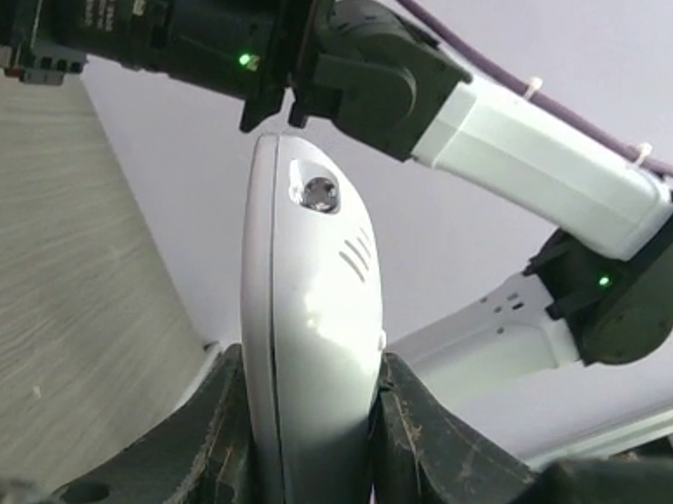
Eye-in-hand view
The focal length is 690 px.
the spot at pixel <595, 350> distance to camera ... 463 mm
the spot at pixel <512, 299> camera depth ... 494 mm
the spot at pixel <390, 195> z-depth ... 799 mm
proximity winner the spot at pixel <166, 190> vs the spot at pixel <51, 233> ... the spot at pixel <51, 233>
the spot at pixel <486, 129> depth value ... 372 mm
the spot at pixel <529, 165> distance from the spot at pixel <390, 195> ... 408 mm
